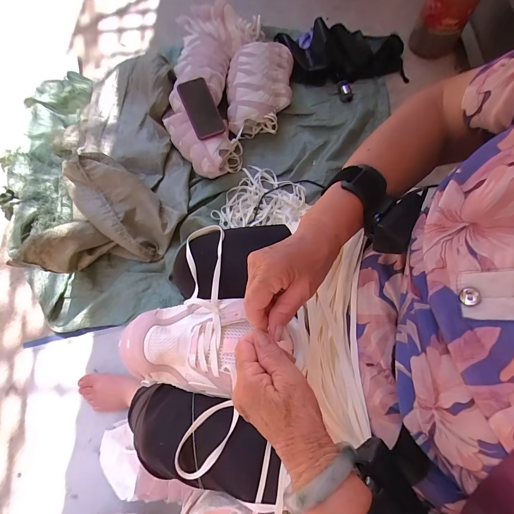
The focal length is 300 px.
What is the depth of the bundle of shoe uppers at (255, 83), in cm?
100.1
